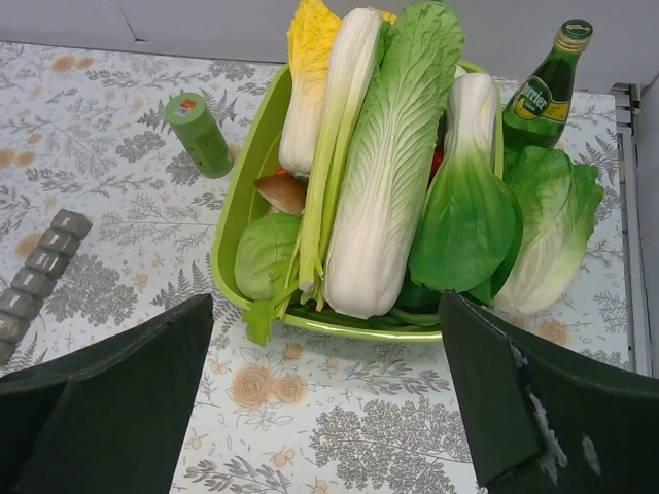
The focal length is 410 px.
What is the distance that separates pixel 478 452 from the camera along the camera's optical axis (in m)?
0.11

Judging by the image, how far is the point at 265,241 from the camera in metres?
0.39

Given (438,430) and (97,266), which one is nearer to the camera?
(438,430)

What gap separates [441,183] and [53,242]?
473 millimetres

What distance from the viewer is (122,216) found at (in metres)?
0.54

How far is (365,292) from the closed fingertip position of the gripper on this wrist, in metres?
0.19

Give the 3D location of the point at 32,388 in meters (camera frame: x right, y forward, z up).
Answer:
(-0.048, 0.064, -0.022)

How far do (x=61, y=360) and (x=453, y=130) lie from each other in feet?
1.22

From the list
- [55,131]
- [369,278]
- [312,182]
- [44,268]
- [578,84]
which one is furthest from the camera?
[55,131]

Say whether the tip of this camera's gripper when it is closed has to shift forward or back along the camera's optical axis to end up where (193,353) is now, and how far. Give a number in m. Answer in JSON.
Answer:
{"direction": "back", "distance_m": 0.022}

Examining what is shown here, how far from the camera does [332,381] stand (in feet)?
1.39

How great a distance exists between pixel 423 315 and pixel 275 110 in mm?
308

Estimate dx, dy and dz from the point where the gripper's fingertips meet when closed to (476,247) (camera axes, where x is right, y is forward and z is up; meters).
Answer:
(0.121, 0.180, 0.022)

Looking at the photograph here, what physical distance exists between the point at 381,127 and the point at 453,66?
3.79 inches

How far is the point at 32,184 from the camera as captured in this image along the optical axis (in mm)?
579

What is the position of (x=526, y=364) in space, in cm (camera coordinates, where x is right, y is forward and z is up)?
(4.2, 8.5, -2.4)

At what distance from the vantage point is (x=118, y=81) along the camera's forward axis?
654 millimetres

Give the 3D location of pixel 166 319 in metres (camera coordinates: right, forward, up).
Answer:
(-0.046, 0.114, -0.019)

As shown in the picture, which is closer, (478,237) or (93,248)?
(478,237)

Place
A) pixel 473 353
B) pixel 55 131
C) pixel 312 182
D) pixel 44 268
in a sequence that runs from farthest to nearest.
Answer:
pixel 55 131
pixel 44 268
pixel 312 182
pixel 473 353

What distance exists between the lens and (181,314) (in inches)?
4.72

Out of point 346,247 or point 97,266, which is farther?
point 97,266

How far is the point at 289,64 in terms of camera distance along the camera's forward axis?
47.0 cm

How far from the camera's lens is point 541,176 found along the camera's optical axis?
15.02 inches

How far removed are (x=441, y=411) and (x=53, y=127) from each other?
68.6cm

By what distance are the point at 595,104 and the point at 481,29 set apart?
0.18 metres

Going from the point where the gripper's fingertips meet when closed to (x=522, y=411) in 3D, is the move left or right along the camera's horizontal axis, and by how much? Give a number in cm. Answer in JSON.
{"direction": "right", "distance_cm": 4.3}
